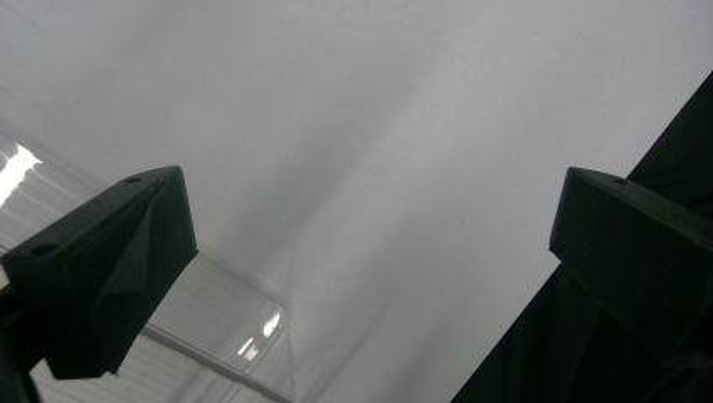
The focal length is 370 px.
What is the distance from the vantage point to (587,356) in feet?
0.891

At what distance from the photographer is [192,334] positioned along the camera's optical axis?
0.598 feet

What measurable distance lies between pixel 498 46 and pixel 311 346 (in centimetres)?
18.8

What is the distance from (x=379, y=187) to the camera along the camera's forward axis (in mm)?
190

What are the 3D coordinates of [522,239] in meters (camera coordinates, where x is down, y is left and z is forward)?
(0.022, -0.096, 0.212)

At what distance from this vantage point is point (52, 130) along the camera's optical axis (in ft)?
0.509

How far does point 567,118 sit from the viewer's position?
0.674 ft

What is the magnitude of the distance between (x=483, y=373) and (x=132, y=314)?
258 millimetres

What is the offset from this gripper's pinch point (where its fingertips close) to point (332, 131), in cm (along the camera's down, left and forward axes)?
(-3.0, 1.7, 7.2)

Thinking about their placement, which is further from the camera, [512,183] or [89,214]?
[512,183]

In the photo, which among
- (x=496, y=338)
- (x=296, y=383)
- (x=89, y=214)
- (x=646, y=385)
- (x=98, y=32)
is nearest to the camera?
(x=89, y=214)

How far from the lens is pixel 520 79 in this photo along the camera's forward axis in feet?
0.641

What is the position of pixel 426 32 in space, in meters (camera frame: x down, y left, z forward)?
(-0.084, -0.035, 0.181)

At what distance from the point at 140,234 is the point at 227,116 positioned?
0.111 metres

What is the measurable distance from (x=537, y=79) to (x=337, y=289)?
6.18 inches

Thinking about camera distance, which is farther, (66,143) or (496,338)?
(496,338)

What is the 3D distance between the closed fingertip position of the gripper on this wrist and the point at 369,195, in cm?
8.2

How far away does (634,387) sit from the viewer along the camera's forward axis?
10.94 inches

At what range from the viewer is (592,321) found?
267mm

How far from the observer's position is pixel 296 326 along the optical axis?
0.193m

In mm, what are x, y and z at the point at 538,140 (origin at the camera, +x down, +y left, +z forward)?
(-35, -102, 204)

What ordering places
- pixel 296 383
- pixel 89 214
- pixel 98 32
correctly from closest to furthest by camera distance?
pixel 89 214
pixel 98 32
pixel 296 383

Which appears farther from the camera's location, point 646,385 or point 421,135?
point 646,385

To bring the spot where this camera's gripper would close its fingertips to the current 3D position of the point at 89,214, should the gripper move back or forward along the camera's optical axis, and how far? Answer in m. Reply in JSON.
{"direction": "back", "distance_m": 0.044}

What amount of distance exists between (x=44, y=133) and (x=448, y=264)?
0.663 ft

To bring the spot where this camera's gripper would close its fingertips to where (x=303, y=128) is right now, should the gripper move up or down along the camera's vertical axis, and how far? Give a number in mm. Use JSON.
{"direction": "up", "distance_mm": 31}
